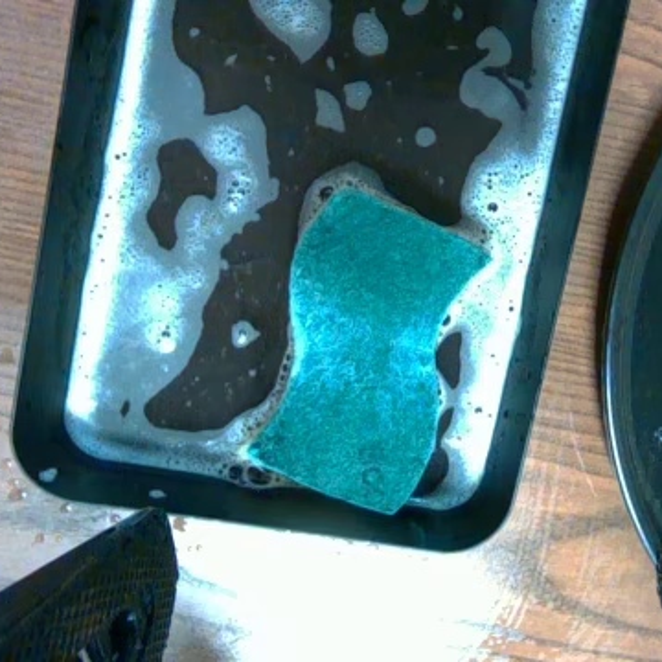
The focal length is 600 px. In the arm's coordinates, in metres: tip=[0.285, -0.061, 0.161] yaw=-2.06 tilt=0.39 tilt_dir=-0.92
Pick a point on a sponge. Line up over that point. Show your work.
Sponge: pixel (370, 350)
Going straight down, the gripper lands at: (356, 381)
Offset right in the picture ≈ 0.006 m
Offset up in the picture ≈ 0.012 m
Picture right, in the arm's axes = (cos(yaw), sin(yaw)) = (cos(-2.06), sin(-2.06)) = (-0.470, -0.883)
Picture up, in the arm's axes = (-sin(yaw), cos(yaw)) = (0.883, -0.470)
Move = offset right × picture right + offset up × picture up = 0.006 × (-0.470, -0.883) + 0.012 × (0.883, -0.470) = (0.008, -0.011) m
Target = tip + move = (0.285, -0.061) + (0.008, -0.011) = (0.293, -0.072) m
Distance to move = √(0.008² + (-0.011)²) = 0.014 m
Already lined up (within 0.02 m)? 0.014 < 0.02, so yes
